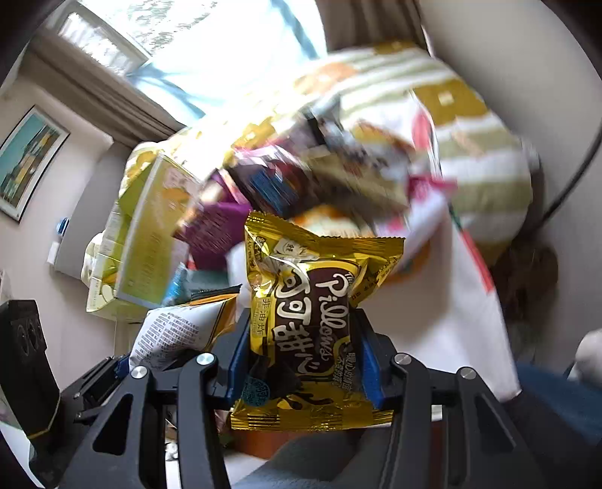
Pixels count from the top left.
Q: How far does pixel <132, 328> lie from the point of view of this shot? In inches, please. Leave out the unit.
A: 16.0
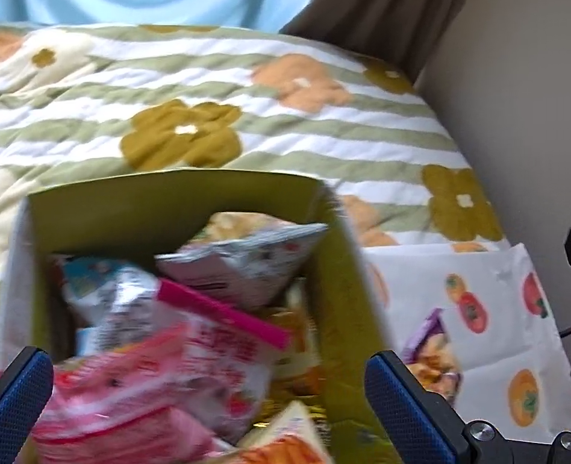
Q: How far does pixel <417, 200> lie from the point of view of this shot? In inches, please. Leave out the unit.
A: 34.9
